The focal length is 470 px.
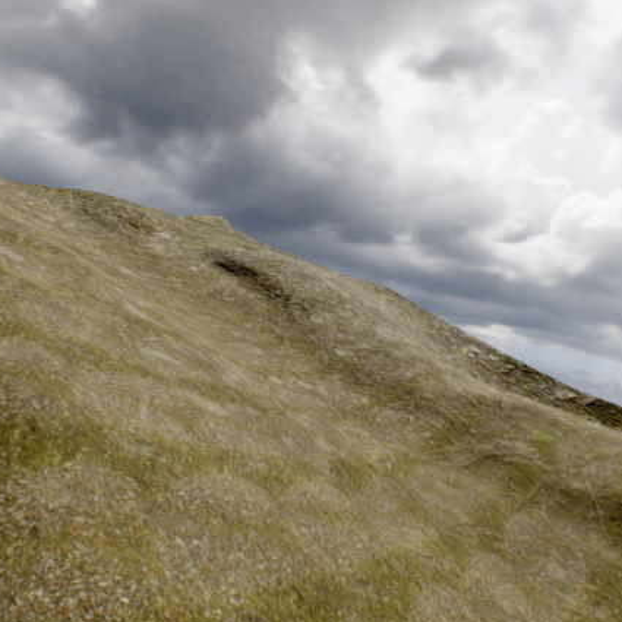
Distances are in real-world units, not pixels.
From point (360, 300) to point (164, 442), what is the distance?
1127 inches

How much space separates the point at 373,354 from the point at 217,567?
1863 cm

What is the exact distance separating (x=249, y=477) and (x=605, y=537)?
450 inches

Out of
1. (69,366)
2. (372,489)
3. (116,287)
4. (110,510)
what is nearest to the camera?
(110,510)

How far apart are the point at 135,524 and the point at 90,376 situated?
3.56m

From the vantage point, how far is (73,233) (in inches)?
1111

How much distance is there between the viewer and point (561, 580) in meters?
12.6

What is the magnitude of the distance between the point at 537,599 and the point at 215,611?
8643mm

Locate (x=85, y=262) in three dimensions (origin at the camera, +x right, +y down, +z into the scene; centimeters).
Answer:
(-777, -172, 1590)

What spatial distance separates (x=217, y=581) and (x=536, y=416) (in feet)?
60.4

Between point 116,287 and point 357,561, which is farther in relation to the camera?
point 116,287

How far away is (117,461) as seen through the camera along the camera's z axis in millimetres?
7491

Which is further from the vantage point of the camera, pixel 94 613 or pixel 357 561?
pixel 357 561

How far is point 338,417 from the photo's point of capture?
18.0m

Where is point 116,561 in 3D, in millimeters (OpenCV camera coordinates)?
(-2309, 2911, 5908)

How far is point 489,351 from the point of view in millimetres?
45084

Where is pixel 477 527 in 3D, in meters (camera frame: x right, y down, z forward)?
(4.59, 5.87, 13.85)

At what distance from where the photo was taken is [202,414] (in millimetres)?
11289

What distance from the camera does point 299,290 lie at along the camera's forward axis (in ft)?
105

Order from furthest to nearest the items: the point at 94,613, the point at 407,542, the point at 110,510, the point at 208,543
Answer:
the point at 407,542
the point at 208,543
the point at 110,510
the point at 94,613

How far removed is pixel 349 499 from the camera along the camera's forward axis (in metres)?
12.0

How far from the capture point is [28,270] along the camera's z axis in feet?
40.0
